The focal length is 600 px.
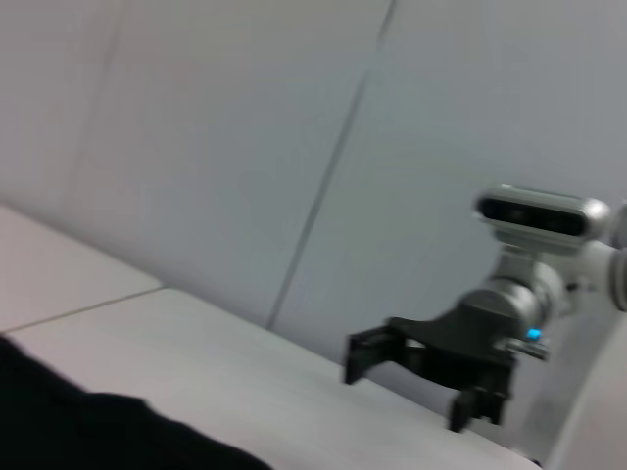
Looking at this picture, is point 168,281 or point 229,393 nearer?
point 229,393

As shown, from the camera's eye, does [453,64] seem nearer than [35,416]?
No

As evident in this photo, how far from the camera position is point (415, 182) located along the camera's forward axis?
2.745 ft

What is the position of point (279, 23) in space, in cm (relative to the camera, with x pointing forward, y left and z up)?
(84.8, 3.8, 30.3)

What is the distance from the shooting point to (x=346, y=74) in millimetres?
839

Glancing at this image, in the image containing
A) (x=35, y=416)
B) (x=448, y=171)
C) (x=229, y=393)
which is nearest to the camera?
(x=35, y=416)

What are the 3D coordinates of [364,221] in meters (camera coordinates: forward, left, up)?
(0.859, -0.084, 0.024)

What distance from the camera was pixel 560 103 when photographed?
785 millimetres

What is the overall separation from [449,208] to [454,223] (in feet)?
0.075

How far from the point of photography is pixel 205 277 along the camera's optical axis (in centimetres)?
91.7

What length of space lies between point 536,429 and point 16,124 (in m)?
0.893

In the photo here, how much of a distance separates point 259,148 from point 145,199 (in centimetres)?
19.7

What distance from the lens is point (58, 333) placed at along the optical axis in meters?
0.615

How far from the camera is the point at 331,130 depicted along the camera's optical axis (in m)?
0.853

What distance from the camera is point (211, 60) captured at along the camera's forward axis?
0.873 meters

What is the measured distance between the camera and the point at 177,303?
2.791 feet

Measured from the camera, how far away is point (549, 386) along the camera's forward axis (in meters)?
0.823

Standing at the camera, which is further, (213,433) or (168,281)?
(168,281)

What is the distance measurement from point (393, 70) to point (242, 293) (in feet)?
1.288

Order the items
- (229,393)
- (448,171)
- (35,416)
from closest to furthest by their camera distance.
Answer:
(35,416) < (229,393) < (448,171)

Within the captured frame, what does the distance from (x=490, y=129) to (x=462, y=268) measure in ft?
0.634

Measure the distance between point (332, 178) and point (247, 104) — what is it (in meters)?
0.166

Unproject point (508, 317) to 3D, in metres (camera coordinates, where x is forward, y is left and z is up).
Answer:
(0.443, -0.149, -0.059)
